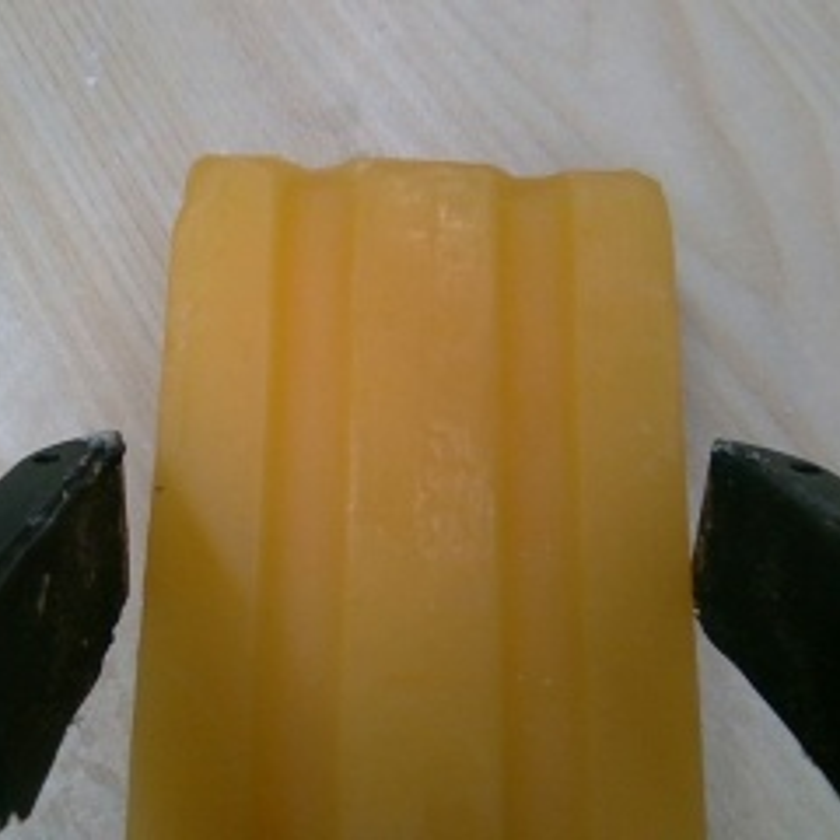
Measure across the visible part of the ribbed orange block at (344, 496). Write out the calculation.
Real size ≈ 7.0 cm
Edge pixels: (155, 496), (684, 496)
Size in the image = 684 − 155 = 529 px
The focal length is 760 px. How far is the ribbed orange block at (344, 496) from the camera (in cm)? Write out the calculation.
Distance from the camera = focal length × real size / size in the image = 760 × 7.0 / 529 = 10.1 cm
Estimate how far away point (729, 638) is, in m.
0.087
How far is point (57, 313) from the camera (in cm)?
13.6
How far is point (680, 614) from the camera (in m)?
0.097
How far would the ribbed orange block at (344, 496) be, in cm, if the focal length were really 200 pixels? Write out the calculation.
Distance from the camera = focal length × real size / size in the image = 200 × 7.0 / 529 = 2.6 cm
